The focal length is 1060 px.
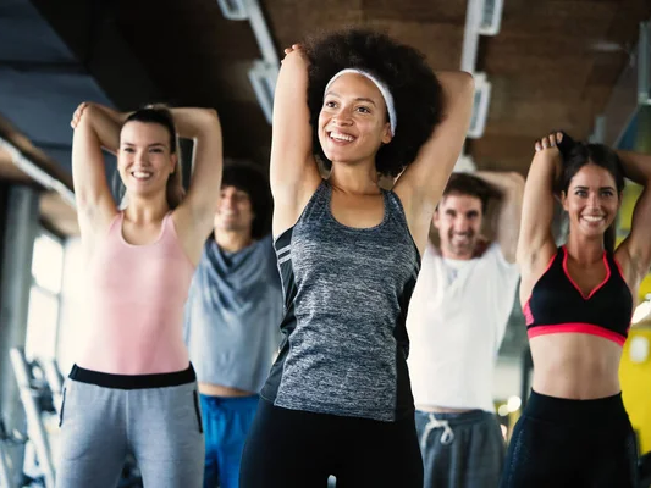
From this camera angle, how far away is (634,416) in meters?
12.3

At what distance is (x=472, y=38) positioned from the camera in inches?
232

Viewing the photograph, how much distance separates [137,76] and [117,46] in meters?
0.42

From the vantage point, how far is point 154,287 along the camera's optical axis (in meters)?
2.91

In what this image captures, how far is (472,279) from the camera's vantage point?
11.5ft

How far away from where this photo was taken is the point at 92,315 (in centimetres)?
290

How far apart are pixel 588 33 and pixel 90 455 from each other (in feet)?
13.5

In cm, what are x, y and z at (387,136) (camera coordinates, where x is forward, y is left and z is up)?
(227, -13, 23)

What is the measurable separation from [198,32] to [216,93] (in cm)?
101

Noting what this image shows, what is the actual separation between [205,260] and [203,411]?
0.56 meters

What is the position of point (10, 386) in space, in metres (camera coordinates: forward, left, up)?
(9.99, 2.96, -1.34)

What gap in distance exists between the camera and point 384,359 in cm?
197

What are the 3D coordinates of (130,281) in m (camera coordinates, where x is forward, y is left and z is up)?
(2.90, 0.53, -0.10)

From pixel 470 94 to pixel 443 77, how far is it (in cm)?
8

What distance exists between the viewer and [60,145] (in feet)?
22.7

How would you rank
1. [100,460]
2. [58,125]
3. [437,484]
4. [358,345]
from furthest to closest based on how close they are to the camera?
[58,125] → [437,484] → [100,460] → [358,345]

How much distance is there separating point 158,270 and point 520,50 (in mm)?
3810

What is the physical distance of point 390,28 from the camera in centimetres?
601

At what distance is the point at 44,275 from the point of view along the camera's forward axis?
474 inches

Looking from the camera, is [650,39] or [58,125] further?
[58,125]

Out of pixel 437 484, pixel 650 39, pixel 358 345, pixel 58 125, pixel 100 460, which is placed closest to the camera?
pixel 358 345

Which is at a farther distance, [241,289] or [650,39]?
[650,39]

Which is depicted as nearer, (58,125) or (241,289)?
(241,289)
